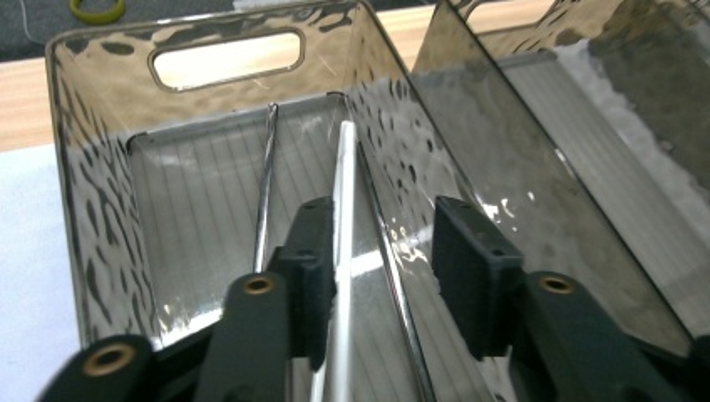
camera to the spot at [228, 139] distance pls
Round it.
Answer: 24 cm
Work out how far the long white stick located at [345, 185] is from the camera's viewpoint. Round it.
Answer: 23 cm
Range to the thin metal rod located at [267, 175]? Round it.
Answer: 22 cm
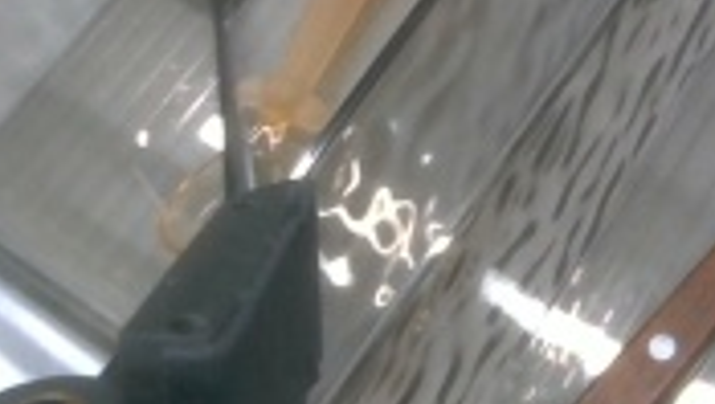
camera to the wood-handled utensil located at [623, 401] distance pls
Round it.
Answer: 19 cm
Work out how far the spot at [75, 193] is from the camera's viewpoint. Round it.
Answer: 27 cm
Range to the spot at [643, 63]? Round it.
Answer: 19 cm
